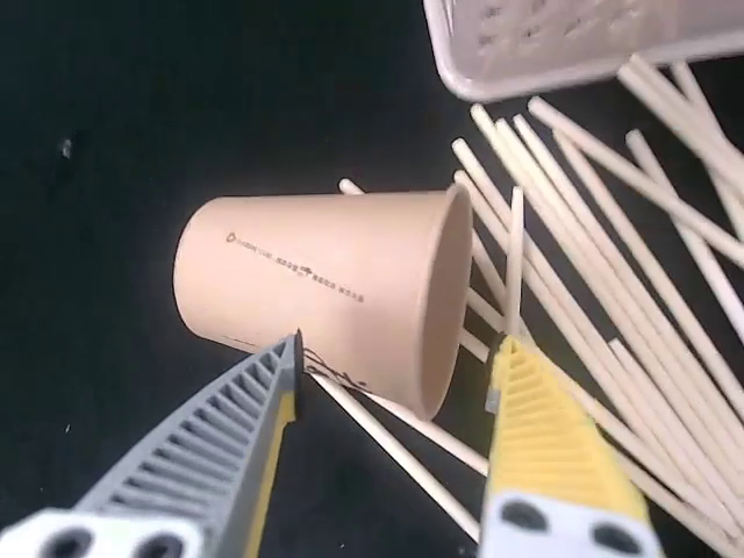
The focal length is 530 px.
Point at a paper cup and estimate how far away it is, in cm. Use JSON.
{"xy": [320, 292], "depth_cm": 14.5}
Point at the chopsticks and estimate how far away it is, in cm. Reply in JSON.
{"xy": [605, 267], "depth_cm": 20.0}
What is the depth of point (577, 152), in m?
0.208
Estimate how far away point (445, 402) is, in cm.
20.2
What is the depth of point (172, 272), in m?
0.222
